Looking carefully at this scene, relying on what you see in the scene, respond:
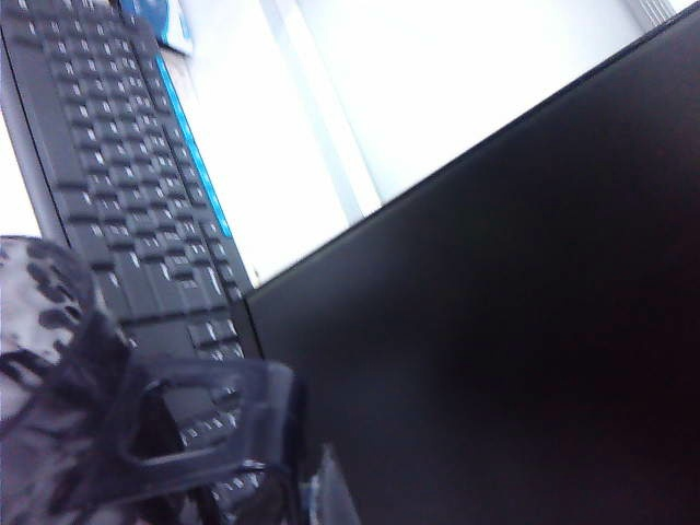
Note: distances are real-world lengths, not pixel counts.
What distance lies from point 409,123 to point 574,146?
0.27 meters

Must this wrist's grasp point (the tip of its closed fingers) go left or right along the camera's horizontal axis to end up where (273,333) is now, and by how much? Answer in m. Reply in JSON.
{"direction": "left", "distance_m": 0.036}

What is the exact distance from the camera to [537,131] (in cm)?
19.1

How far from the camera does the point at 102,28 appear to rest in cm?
41.8

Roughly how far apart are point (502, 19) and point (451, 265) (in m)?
0.28

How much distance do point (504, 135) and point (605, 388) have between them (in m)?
0.10

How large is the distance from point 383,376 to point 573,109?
137 mm

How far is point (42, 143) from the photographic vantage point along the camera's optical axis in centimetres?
32.9

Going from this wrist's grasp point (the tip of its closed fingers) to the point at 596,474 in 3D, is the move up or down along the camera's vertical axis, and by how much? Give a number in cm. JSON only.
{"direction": "down", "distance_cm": 3.9}

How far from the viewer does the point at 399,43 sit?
0.44 m

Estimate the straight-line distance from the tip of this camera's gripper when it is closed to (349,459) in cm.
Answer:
16.1

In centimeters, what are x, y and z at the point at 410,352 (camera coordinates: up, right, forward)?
(-4.1, 2.4, 22.3)

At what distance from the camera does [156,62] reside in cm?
44.8

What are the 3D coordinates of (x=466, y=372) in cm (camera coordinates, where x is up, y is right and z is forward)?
(-4.6, 4.6, 20.7)

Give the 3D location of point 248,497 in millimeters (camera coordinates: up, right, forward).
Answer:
(-148, -67, 312)

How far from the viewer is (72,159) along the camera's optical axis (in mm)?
339

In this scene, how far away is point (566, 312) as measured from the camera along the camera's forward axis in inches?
7.27

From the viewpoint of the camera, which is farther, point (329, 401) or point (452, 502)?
point (329, 401)

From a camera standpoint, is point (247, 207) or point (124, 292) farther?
point (247, 207)

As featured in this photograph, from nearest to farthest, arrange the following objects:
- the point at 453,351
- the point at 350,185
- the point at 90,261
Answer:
the point at 453,351
the point at 90,261
the point at 350,185

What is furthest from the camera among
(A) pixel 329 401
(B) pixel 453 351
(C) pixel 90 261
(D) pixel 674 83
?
(C) pixel 90 261

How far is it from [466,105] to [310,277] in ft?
0.78

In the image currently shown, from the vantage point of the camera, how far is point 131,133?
38.8 centimetres

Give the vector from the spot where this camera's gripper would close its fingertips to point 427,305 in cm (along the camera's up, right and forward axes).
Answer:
(1.8, 4.0, 12.2)

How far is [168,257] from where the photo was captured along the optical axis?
1.175 ft

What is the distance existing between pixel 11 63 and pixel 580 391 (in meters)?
0.40

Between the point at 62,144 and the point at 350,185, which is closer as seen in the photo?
the point at 62,144
